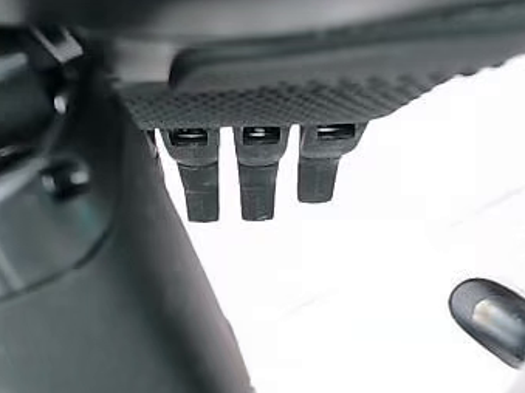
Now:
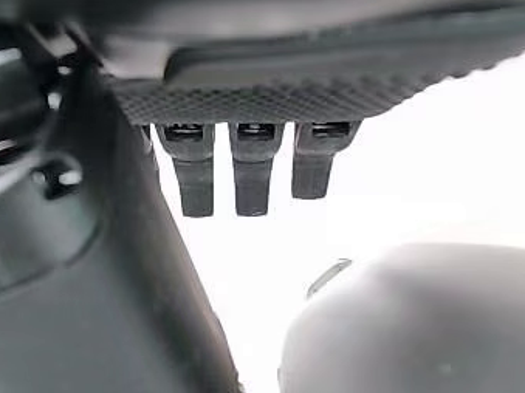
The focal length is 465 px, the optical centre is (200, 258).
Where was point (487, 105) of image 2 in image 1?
out of view
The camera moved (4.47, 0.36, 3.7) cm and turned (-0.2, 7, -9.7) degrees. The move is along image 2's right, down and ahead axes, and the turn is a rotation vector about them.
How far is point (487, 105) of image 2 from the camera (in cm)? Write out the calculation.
Same point in image 1: out of view, so can't triangulate
Depth ≈ 53.4 cm
